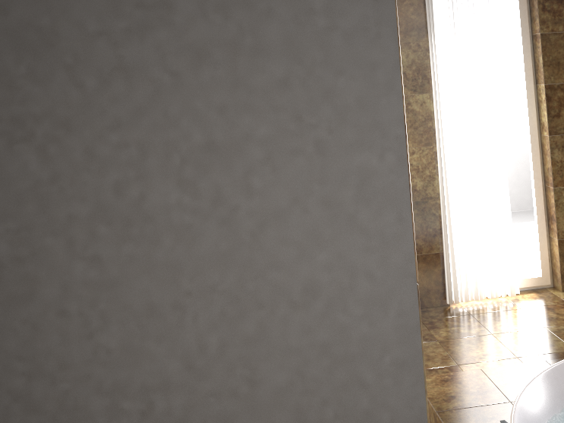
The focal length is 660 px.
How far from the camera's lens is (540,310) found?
444 centimetres

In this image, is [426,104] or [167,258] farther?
[426,104]

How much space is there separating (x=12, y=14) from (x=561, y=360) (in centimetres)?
347

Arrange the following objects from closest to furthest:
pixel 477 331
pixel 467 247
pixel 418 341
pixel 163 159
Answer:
pixel 163 159, pixel 418 341, pixel 477 331, pixel 467 247

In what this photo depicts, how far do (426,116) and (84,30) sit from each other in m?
4.11

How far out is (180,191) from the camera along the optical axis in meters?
0.52

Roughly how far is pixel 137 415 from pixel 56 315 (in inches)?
3.8

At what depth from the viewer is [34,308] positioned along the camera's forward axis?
0.52 meters

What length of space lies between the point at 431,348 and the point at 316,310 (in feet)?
12.0

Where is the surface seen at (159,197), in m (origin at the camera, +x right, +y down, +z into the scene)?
(-0.09, -0.01, 0.52)

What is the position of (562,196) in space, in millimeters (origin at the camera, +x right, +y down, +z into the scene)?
(1935, -103, 4592)

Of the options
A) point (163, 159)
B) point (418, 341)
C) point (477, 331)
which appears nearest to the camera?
point (163, 159)

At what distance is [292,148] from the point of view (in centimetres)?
52

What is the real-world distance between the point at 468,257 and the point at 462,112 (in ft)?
3.19

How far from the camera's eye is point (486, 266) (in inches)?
181

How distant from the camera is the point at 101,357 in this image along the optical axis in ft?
1.75

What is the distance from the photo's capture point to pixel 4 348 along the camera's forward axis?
1.73ft

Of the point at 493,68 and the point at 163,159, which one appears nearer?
the point at 163,159

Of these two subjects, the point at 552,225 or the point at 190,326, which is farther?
the point at 552,225

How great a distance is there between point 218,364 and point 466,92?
13.6 feet

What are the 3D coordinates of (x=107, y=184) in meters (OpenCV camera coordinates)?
(-0.13, -0.02, 0.51)

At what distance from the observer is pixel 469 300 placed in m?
4.60

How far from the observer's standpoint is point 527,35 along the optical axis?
14.6 feet
